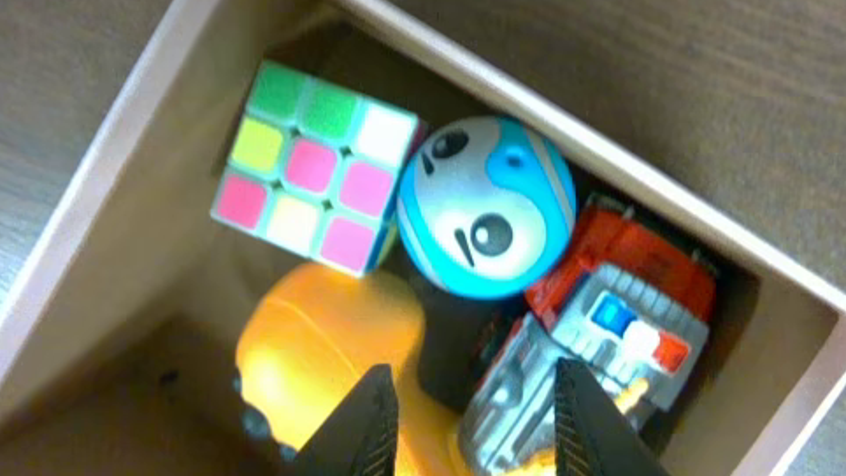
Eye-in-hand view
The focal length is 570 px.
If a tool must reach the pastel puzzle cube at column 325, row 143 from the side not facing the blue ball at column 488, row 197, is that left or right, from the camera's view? left
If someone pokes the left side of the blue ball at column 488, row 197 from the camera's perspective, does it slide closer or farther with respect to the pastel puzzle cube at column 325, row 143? farther
